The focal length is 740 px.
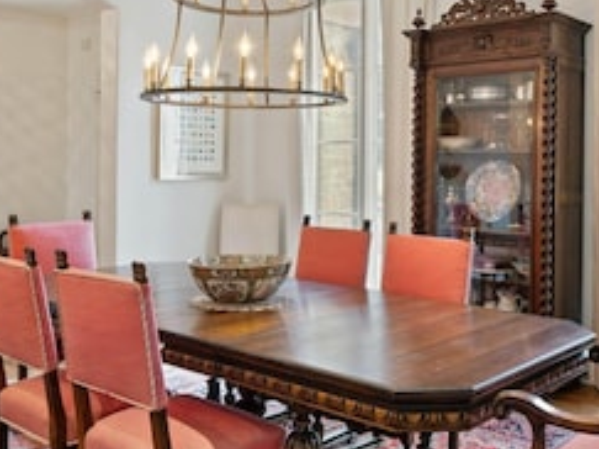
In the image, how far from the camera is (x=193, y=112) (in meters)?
5.68

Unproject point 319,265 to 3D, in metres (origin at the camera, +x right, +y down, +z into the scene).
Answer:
(0.10, 0.18, 3.50)

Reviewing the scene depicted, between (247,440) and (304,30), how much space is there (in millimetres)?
3817

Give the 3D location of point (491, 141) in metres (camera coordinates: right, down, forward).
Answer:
(1.12, -0.48, 4.18)

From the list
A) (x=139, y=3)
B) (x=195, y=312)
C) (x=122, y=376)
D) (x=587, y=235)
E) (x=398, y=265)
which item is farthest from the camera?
(x=139, y=3)

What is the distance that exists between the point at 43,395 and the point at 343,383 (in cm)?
126

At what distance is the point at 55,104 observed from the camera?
26.1ft

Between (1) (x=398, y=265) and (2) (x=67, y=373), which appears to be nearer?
(2) (x=67, y=373)

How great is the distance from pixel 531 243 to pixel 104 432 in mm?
2516

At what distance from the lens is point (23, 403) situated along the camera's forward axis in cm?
264

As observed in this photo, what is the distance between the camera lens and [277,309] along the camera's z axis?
2.70 metres

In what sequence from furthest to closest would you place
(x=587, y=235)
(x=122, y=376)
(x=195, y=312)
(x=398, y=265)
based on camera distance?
(x=587, y=235) → (x=398, y=265) → (x=195, y=312) → (x=122, y=376)

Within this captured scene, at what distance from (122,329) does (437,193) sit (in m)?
2.70

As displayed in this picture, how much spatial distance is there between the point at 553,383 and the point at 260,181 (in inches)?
163

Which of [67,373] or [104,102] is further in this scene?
[104,102]

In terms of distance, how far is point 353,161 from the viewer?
5.36 meters

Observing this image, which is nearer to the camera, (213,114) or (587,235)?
(587,235)

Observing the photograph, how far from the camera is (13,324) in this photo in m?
2.52

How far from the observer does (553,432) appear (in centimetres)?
342

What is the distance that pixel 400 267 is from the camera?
3.22m

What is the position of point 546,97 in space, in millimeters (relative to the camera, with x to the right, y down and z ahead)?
(1325, -683, 3825)

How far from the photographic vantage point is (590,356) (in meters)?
2.16

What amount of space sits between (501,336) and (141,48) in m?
3.84
